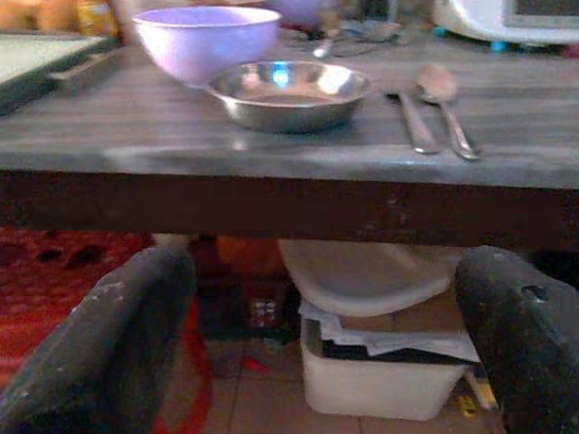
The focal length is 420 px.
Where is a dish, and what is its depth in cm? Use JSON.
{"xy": [287, 94], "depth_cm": 38.8}
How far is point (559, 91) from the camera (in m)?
0.448
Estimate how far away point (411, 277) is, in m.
0.822
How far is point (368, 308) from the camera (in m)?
0.771
